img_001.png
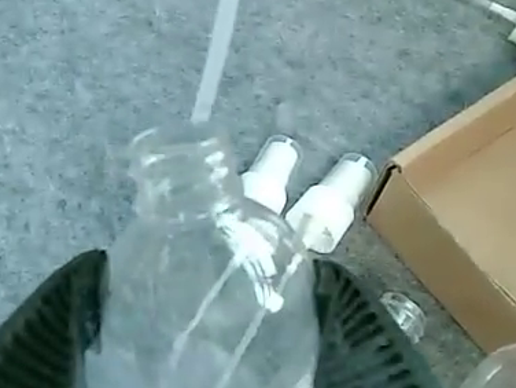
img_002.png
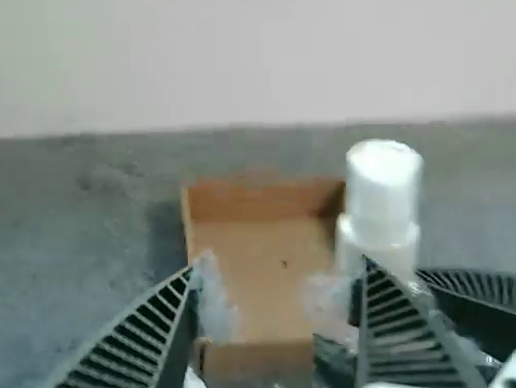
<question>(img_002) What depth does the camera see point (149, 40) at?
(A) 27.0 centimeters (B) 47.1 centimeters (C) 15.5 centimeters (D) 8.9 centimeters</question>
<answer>(B) 47.1 centimeters</answer>
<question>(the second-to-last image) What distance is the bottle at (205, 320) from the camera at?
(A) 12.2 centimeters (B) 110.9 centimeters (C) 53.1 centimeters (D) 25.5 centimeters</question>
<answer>(A) 12.2 centimeters</answer>
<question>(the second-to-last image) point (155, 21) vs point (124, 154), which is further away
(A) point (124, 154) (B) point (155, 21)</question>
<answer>(B) point (155, 21)</answer>
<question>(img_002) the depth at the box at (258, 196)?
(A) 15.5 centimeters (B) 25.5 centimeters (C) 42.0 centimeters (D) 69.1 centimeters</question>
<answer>(C) 42.0 centimeters</answer>
